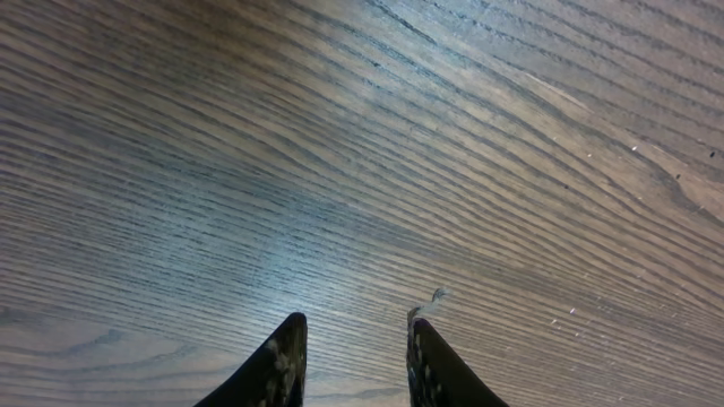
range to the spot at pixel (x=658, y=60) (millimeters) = 134
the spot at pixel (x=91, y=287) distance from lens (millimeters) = 147
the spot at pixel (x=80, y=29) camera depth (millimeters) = 107
